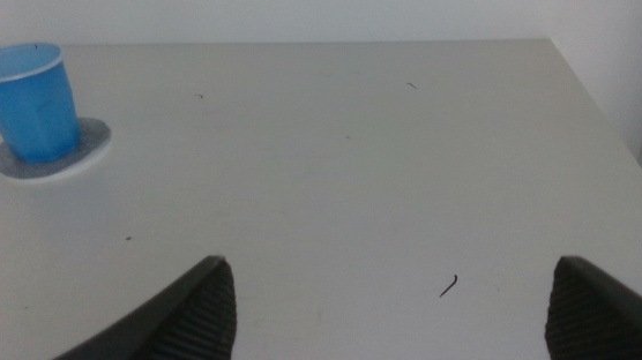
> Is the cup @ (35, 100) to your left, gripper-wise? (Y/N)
Y
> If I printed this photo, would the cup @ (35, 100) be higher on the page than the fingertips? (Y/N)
Y
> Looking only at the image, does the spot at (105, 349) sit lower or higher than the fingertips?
lower
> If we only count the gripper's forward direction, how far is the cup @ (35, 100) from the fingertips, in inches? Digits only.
10.8
